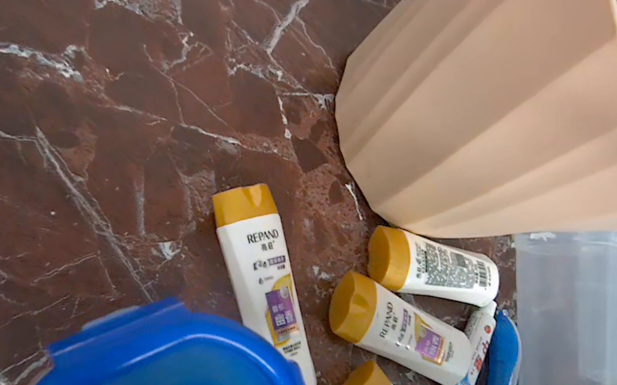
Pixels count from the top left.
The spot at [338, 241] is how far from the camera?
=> Depth: 364 mm.
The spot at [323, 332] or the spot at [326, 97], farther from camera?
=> The more distant is the spot at [326, 97].
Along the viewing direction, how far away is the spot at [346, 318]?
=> Its depth is about 328 mm.
